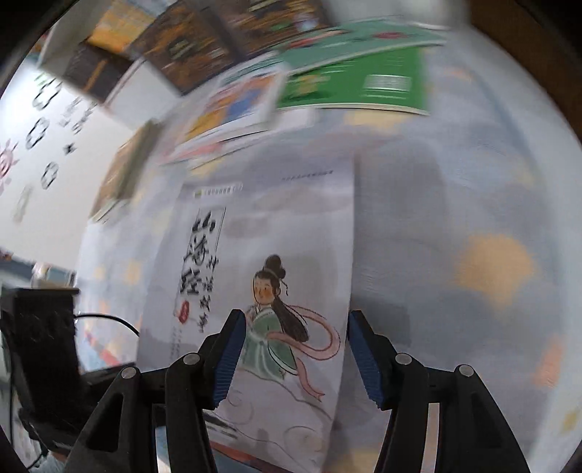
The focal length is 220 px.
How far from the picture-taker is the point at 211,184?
216 mm

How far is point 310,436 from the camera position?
0.366 ft

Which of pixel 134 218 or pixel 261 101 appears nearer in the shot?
pixel 261 101

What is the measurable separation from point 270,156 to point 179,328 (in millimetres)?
178

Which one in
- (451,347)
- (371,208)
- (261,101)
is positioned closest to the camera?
(451,347)

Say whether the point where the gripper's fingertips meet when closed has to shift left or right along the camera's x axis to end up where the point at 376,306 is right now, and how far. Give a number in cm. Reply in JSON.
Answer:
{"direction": "right", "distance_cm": 4.7}

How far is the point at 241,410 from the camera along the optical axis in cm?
13.4

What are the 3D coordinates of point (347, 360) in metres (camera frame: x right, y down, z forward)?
(0.031, 0.060, 0.120)

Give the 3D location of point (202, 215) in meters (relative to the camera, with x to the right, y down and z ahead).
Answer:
(-0.091, -0.042, 0.208)

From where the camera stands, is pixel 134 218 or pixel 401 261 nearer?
pixel 401 261

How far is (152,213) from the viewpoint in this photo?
0.266m

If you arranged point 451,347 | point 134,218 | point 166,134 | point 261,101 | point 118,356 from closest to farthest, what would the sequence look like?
point 451,347, point 261,101, point 118,356, point 134,218, point 166,134

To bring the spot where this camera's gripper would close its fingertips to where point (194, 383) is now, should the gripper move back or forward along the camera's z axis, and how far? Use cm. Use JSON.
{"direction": "back", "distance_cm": 6.6}

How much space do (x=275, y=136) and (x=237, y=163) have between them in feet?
0.155

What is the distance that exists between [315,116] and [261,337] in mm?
191

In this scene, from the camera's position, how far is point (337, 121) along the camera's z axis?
16.6 centimetres

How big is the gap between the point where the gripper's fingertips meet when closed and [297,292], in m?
0.020

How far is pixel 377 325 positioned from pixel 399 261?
0.040 meters

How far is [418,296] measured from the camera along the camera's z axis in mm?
113

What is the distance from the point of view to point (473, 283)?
99mm

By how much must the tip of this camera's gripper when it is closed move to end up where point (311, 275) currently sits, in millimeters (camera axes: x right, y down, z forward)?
(10, -25, 14)

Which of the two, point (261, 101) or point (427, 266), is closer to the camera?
point (427, 266)

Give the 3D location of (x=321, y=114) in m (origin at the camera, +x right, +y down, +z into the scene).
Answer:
(0.025, -0.131, 0.174)

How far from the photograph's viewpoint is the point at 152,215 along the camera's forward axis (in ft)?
0.872

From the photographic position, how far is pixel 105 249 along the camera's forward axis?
348mm

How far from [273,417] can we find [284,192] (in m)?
0.165

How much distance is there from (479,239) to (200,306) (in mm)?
211
